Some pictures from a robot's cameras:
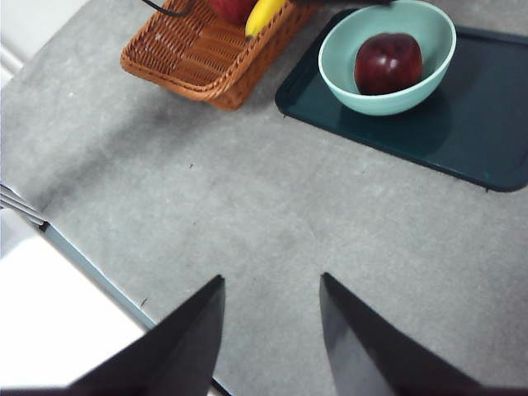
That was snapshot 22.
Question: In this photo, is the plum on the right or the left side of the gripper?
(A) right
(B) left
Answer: (A) right

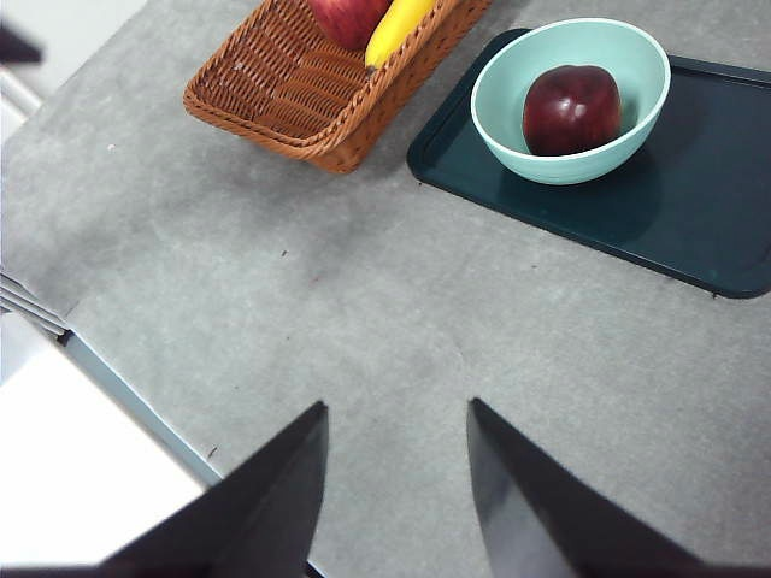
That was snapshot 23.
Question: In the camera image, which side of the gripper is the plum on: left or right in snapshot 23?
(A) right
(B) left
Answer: (A) right

